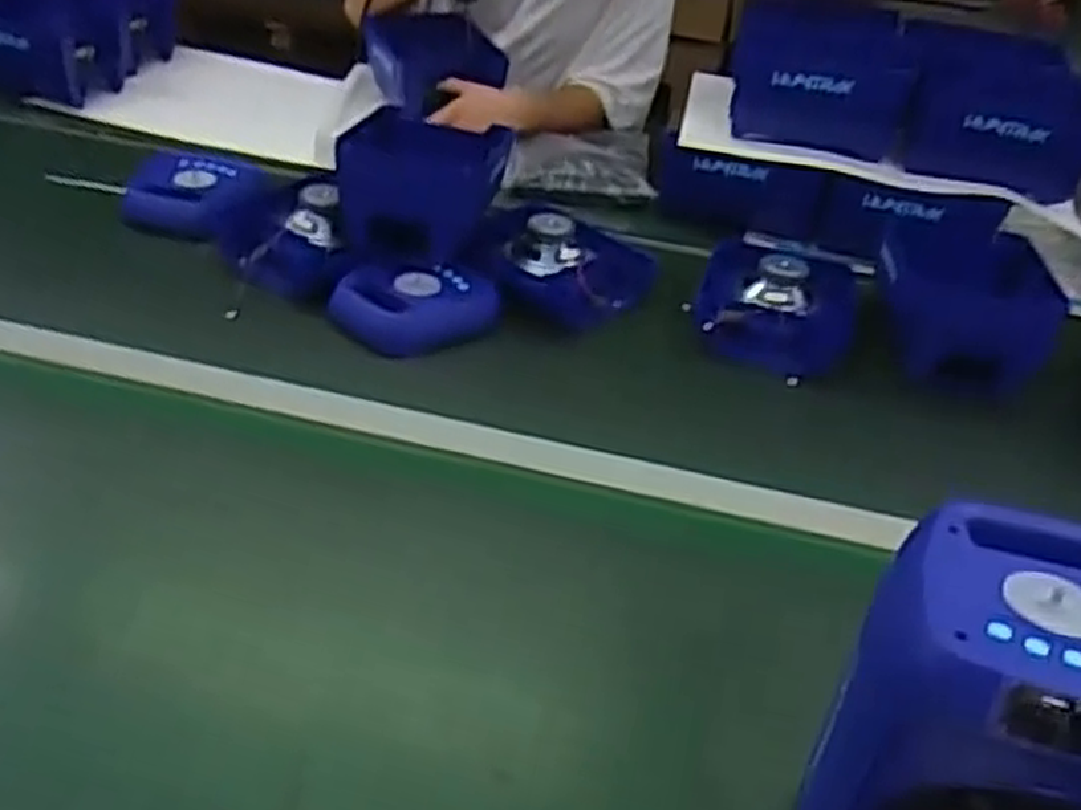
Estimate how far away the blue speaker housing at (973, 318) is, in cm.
125.5
